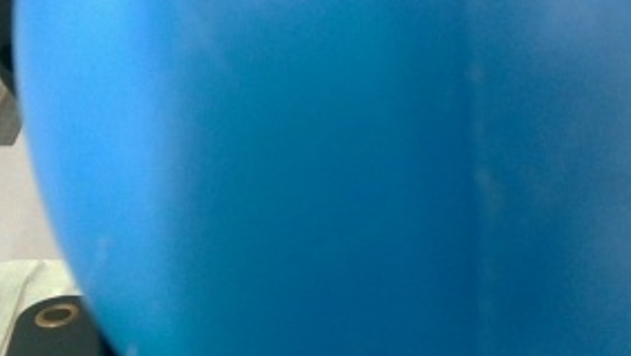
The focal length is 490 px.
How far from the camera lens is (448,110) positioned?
0.150 ft

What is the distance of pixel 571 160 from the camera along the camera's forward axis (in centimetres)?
4.9

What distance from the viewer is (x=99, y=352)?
6.8cm

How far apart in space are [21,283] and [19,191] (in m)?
1.023

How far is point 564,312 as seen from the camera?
0.056 m

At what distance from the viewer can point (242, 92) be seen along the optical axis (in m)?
0.045

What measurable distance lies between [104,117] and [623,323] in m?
0.062

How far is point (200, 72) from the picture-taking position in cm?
4.5

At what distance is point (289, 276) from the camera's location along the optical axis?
0.052 m

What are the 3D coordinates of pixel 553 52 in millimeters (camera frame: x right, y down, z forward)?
(21, -11, 45)

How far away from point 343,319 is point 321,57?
1.11 inches

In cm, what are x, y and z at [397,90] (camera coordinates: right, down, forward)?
(0.7, -0.8, 4.5)

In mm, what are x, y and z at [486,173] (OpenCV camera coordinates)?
(16, 0, 48)

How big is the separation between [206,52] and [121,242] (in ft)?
0.085

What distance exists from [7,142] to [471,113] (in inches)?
65.11

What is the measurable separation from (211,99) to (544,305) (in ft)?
0.138

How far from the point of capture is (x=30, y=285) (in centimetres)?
40.4

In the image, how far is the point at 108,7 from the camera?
45 mm
